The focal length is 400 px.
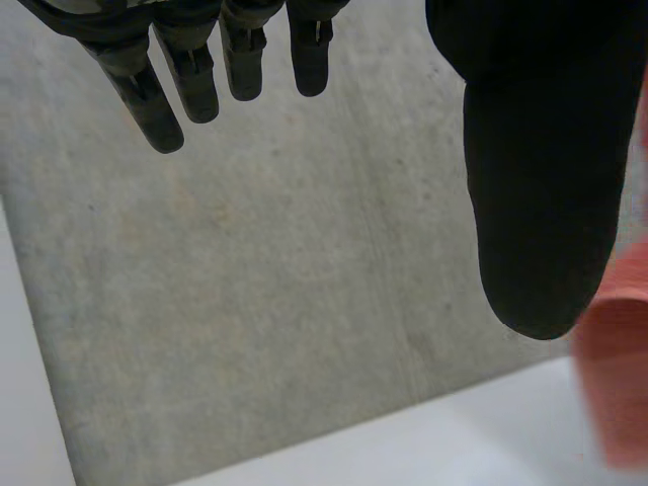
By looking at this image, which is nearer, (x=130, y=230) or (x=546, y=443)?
(x=546, y=443)

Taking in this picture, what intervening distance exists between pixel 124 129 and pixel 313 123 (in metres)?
0.31

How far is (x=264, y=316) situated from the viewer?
66.9 cm

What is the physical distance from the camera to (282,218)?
0.68 m

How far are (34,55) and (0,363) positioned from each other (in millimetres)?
475

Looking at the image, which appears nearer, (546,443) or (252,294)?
(546,443)

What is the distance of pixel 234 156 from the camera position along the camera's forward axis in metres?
0.67

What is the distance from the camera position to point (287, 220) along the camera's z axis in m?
0.68

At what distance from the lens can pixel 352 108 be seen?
27.42 inches

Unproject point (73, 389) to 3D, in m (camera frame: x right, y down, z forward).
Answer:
(-0.401, 0.228, 0.627)

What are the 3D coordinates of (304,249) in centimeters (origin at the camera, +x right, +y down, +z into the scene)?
(-3.5, 0.5, 68.0)

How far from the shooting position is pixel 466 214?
28.45 inches

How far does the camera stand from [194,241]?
2.153 ft

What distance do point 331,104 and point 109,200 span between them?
40.3 centimetres

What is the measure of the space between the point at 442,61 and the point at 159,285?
2.085 ft

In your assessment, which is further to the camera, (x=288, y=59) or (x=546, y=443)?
(x=288, y=59)

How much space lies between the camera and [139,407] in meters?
0.64

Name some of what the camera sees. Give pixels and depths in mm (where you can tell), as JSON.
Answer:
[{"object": "grey concrete floor", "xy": [253, 284], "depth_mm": 668}, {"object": "table", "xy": [457, 446], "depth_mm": 559}, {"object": "towel", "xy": [619, 375]}]
